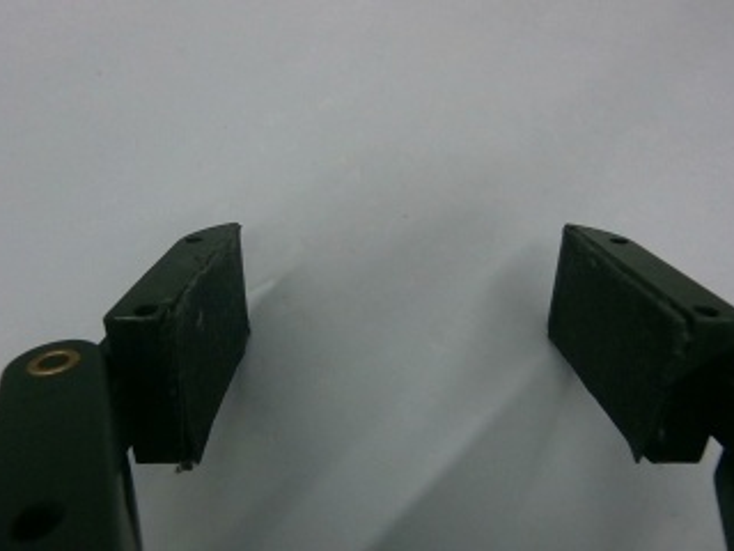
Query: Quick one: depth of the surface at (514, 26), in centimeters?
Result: 17.5 centimeters.
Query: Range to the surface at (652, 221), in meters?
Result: 0.150 meters.
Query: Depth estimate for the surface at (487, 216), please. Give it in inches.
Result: 6.0 inches.
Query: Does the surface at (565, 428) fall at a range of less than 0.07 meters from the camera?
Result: No.
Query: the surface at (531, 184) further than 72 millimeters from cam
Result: Yes.
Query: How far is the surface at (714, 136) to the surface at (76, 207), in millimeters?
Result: 204 millimeters.
